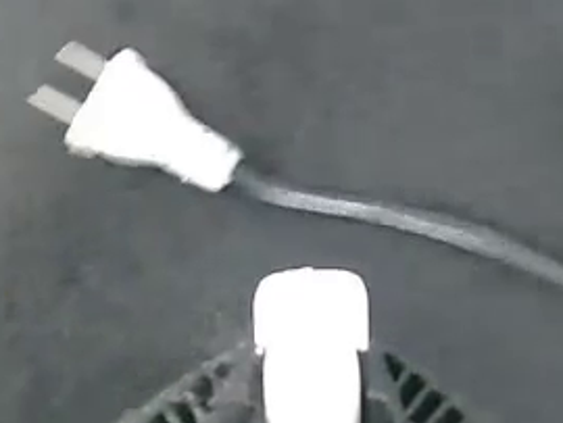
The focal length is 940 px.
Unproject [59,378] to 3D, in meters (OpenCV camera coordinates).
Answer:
(-0.055, 0.042, 0.243)

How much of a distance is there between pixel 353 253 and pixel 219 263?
0.111 feet

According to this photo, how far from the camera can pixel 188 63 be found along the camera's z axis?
244 mm

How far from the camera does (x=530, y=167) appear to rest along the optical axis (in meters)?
0.21

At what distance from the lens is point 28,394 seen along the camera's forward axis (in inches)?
9.65

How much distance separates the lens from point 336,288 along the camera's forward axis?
0.432 ft

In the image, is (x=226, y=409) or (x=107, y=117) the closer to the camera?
(x=226, y=409)

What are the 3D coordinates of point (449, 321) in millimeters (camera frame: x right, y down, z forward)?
(39, 25, 213)

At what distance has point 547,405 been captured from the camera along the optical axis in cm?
20.4

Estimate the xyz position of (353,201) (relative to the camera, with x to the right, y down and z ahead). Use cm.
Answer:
(1.7, -0.3, 22.3)

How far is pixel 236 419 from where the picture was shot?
117 mm

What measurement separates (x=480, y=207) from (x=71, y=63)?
113mm

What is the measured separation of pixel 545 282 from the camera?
208 millimetres

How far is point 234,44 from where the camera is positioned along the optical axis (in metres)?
0.24

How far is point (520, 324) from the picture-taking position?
20.8 centimetres

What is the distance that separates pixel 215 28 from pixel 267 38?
14 mm

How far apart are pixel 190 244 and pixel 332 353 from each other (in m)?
0.12

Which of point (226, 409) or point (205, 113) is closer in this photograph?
point (226, 409)

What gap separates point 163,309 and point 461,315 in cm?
7.4

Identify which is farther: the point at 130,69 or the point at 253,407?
the point at 130,69

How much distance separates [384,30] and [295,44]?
2.3cm
